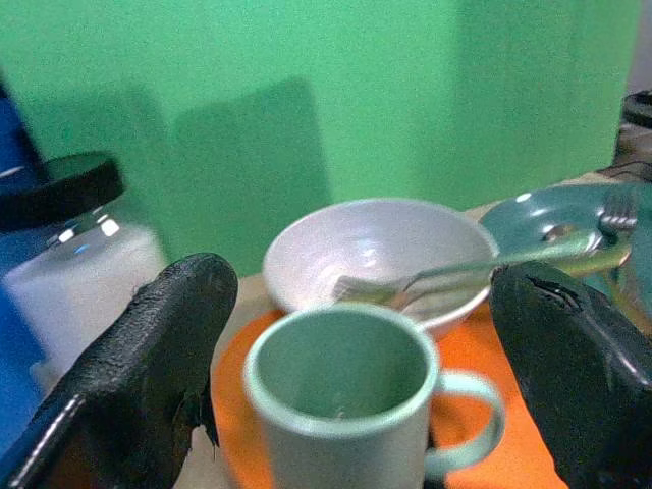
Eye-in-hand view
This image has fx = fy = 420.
| distance between the spot at pixel (555,161) and the spot at pixel (599,315) (centimeters) | 47.0 |
| the spot at pixel (555,161) camera range (centimeters) | 47.3 |
| distance camera to the spot at pixel (274,340) (centimeters) | 18.3 |
| farther from lens, the spot at pixel (361,176) or the spot at pixel (265,94) | spot at pixel (361,176) |
